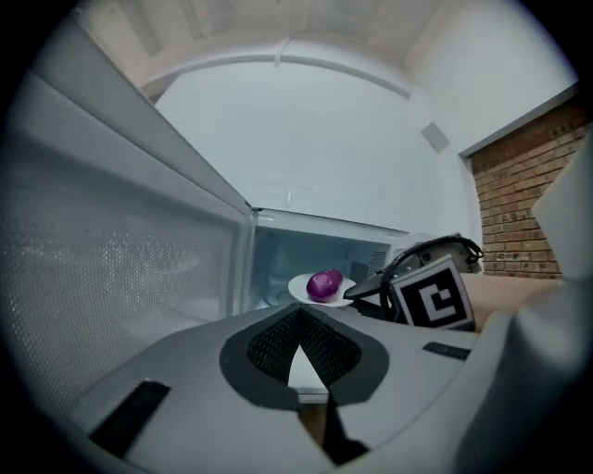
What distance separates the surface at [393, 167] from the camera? 0.654 meters
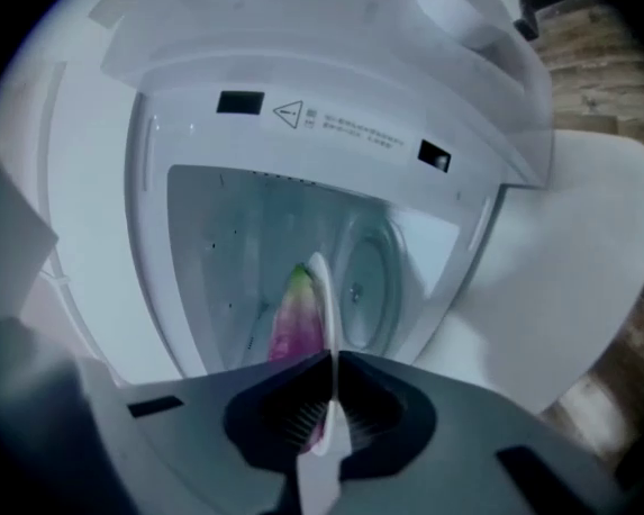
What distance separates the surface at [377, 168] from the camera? 0.083 meters
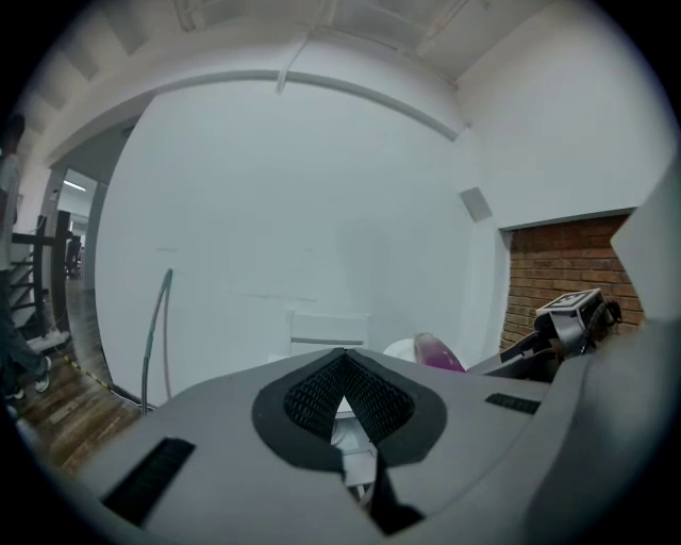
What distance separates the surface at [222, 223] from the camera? 0.549 meters
